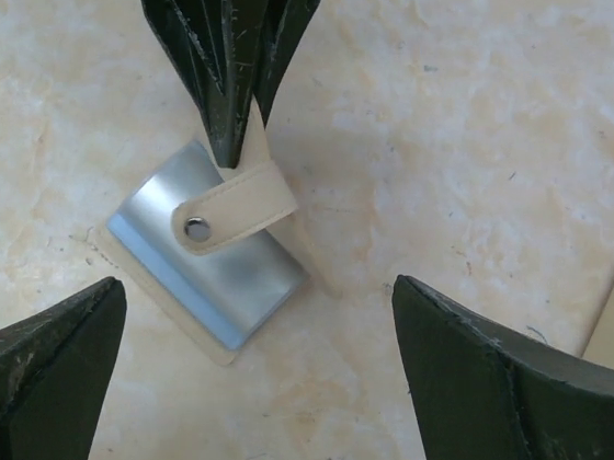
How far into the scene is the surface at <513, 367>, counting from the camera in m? 0.085 meters
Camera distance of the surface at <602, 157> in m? 0.346 meters
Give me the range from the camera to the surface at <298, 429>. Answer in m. 0.259 meters
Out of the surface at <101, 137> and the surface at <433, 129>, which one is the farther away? the surface at <433, 129>
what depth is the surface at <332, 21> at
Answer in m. 0.319 meters
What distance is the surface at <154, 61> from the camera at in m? 0.284 meters
